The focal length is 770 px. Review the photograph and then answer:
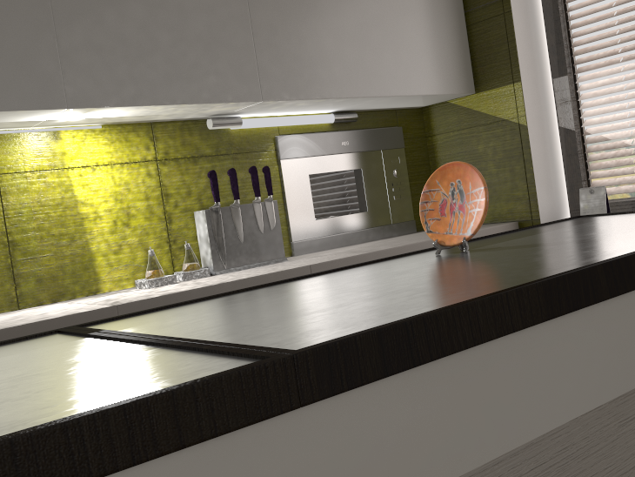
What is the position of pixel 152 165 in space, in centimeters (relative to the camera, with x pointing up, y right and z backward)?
(25, -56, -265)

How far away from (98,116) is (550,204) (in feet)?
5.79

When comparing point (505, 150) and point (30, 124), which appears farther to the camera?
point (505, 150)

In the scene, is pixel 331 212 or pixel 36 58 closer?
pixel 36 58

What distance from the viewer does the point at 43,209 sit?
243 cm

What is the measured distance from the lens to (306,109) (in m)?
2.91

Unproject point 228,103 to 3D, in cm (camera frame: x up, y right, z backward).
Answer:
(43, -28, -246)

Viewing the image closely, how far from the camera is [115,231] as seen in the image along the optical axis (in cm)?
257

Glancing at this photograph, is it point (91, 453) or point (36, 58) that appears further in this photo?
point (36, 58)

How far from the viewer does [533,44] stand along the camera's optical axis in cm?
306

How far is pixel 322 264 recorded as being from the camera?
8.16ft

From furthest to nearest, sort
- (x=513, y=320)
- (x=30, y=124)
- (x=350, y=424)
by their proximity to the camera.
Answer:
(x=30, y=124)
(x=513, y=320)
(x=350, y=424)

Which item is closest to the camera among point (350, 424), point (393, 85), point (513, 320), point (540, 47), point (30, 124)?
point (350, 424)

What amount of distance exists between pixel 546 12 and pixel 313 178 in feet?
3.76

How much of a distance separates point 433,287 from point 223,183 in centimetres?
179

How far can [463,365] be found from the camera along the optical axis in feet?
2.98

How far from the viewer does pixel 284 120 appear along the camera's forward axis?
2947 mm

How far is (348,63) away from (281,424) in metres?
2.17

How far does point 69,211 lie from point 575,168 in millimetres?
1911

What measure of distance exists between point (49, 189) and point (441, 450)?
6.19 feet

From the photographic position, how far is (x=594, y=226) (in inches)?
69.6

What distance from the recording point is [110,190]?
8.41 feet

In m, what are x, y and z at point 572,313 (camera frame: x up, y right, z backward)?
(-0.10, 0.35, -1.04)
